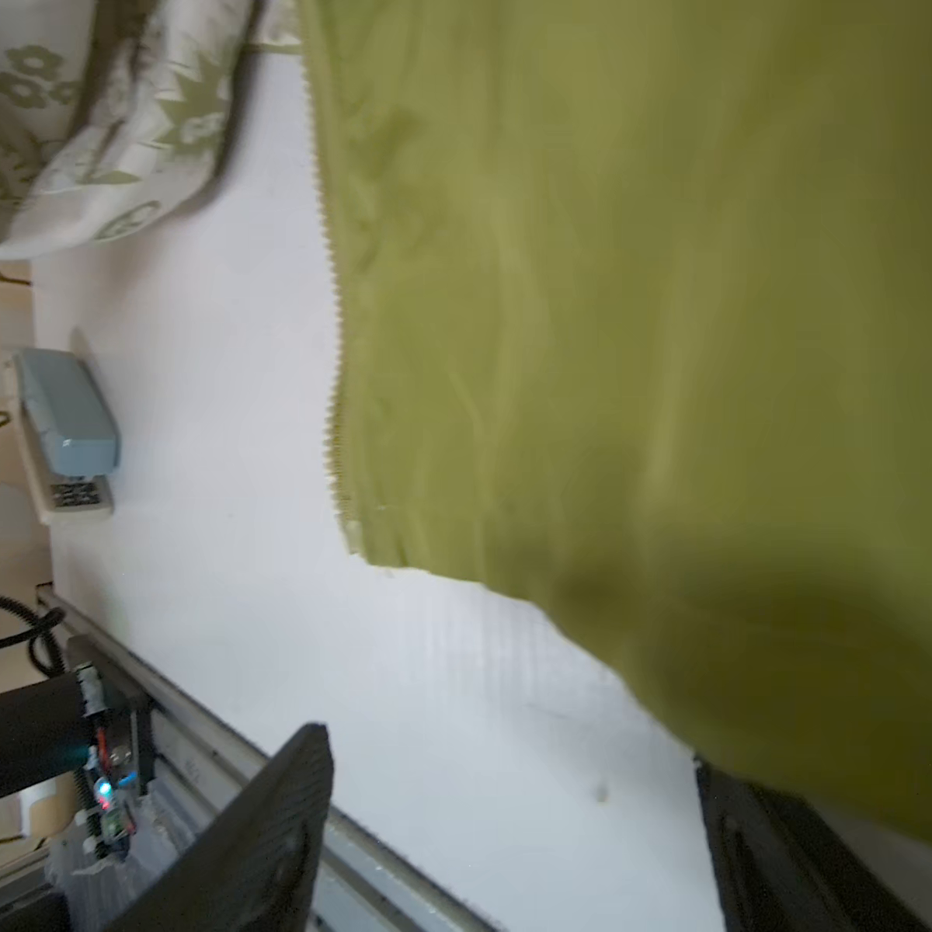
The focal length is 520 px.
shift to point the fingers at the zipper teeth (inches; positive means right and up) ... -2.5, +0.2
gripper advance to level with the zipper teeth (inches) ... 4.0
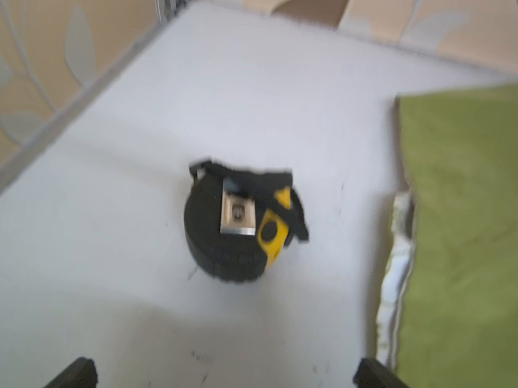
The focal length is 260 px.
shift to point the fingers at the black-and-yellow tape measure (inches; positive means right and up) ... +0.4, +1.1
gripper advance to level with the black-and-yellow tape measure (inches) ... 2.7
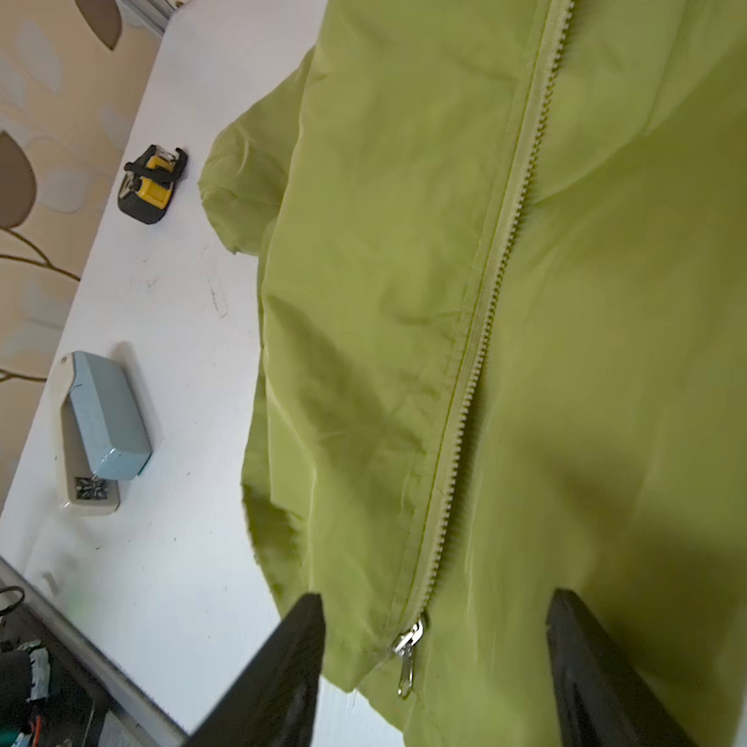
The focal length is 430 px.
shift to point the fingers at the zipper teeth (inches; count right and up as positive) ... +0.9, +0.8
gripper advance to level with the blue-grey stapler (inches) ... 9.2
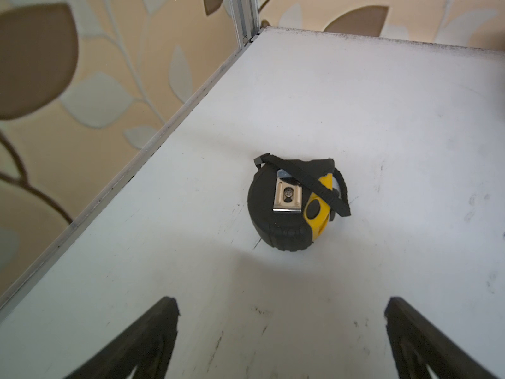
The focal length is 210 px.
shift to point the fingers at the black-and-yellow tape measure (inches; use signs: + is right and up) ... +0.4, +0.7
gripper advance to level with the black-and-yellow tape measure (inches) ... 2.5
